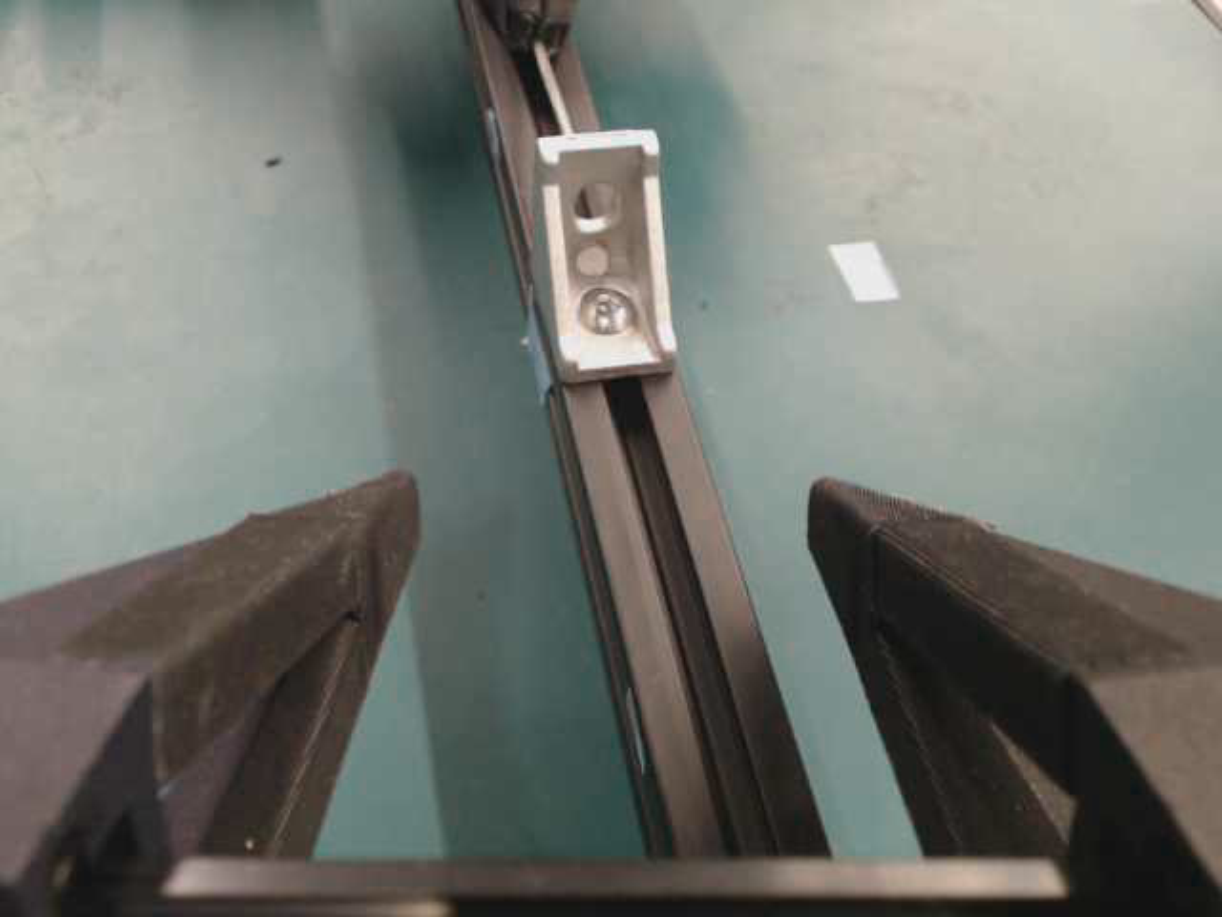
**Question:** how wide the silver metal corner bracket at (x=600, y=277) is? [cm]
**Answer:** 2.1 centimeters

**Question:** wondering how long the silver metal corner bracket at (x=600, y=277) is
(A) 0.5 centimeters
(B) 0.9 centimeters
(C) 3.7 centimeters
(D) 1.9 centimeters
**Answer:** C

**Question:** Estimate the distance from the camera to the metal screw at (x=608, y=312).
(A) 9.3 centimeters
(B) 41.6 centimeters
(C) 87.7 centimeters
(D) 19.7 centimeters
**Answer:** D

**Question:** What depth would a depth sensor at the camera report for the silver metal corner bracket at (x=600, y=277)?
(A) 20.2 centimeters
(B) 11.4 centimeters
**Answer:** A

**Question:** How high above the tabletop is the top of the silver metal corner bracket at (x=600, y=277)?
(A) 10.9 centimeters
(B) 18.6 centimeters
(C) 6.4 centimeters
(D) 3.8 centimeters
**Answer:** C

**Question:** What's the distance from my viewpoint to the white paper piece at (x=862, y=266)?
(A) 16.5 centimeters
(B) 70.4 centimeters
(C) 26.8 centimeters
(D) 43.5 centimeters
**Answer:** C

